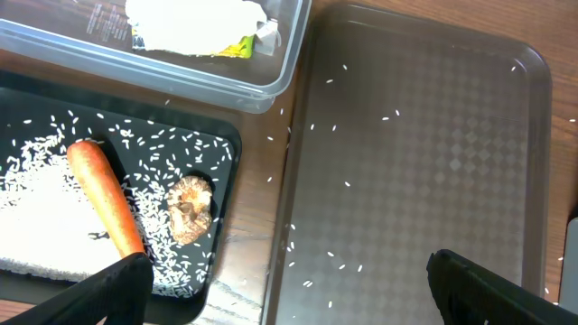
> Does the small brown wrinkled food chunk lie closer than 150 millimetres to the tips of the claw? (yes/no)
No
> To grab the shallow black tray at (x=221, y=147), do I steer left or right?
Left
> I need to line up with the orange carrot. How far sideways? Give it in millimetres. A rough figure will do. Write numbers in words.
Left: one hundred seventy-one millimetres
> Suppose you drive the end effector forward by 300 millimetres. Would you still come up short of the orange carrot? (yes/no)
No
